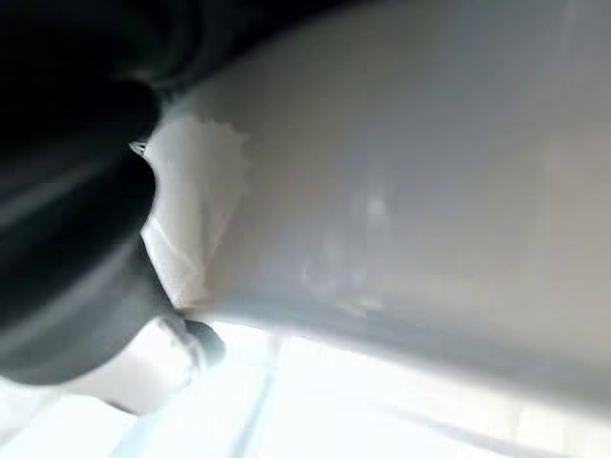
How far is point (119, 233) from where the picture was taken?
0.076 metres

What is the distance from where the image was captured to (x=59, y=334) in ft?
0.405

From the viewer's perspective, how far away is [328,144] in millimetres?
106

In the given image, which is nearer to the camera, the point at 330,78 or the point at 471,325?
the point at 471,325

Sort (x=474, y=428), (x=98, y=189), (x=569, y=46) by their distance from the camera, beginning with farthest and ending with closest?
(x=569, y=46) > (x=474, y=428) > (x=98, y=189)

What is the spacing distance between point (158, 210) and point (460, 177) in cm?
11.1

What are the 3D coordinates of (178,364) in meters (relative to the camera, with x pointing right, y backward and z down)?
(-0.055, -0.146, 0.058)

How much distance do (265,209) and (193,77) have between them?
5.0cm

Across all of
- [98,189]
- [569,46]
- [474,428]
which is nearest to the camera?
[98,189]

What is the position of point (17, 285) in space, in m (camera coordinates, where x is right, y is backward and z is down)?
(-0.094, -0.103, 0.014)

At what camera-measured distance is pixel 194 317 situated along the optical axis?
0.121 metres

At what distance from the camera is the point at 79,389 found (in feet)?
0.456

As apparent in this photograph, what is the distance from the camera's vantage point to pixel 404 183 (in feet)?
0.316

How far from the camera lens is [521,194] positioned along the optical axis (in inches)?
3.57

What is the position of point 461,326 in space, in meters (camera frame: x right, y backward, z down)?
(0.052, -0.092, 0.025)

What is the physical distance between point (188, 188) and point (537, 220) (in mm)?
116

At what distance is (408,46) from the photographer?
0.173 m

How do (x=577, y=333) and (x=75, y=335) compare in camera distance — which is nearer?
(x=577, y=333)

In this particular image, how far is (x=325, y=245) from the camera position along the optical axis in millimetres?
107

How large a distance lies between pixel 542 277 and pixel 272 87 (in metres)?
0.100

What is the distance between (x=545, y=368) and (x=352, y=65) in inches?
7.03

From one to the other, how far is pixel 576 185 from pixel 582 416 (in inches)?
2.51
